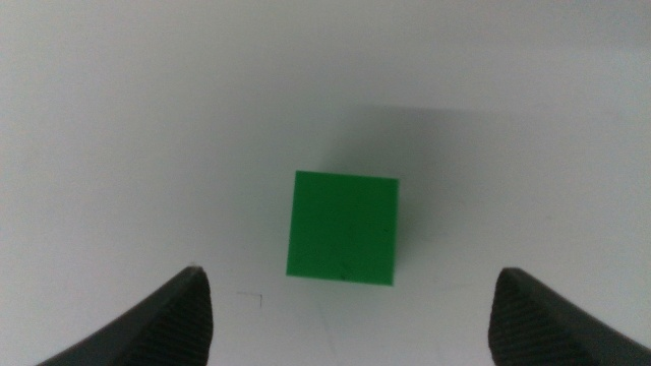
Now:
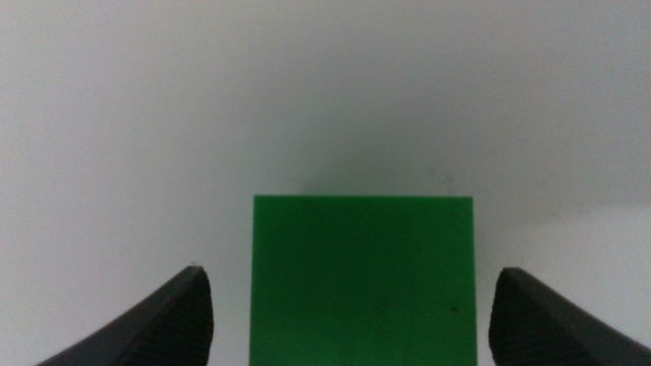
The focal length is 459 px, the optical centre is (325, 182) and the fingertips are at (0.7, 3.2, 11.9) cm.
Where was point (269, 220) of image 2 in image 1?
[303, 187]
